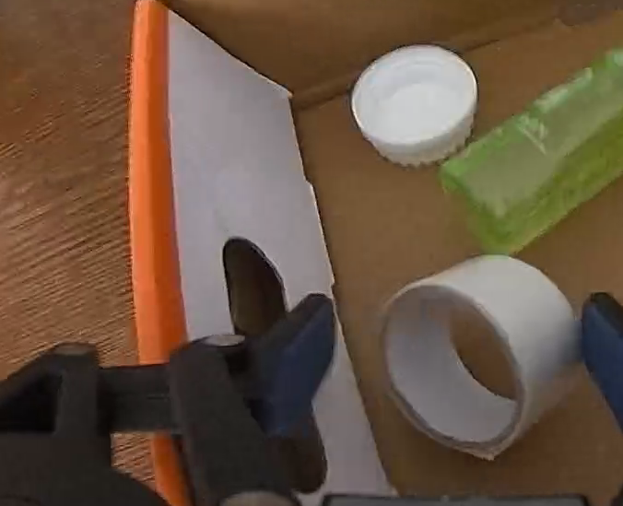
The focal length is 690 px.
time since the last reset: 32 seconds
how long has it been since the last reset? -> 32 seconds
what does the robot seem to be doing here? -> picking up or placing a white ring
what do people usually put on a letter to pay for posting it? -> a postage stamp
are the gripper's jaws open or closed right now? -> they're open
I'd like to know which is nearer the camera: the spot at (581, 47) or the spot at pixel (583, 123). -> the spot at pixel (583, 123)
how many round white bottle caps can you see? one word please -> one
